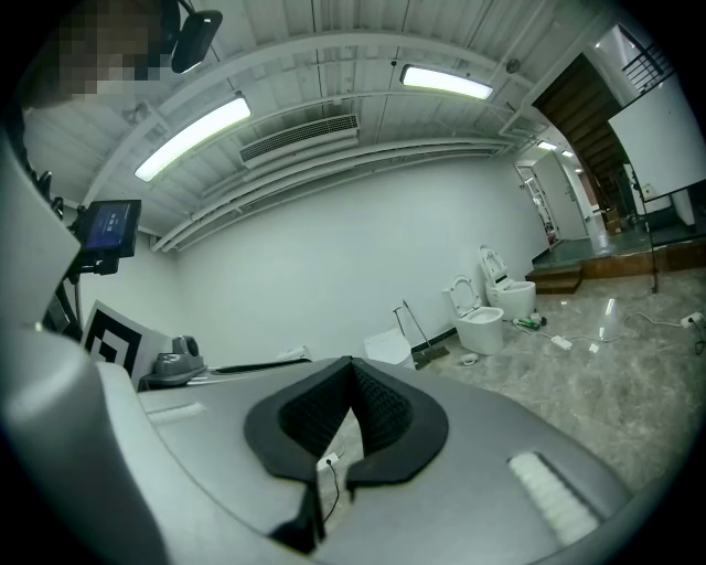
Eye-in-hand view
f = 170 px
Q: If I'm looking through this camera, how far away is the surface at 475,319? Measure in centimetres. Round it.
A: 147 centimetres
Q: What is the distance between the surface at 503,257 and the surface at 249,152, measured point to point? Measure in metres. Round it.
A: 3.63 metres
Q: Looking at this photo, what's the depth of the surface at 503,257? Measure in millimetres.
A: 2118 millimetres
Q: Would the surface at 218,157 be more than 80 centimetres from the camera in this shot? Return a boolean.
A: True
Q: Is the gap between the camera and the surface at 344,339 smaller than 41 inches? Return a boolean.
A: False
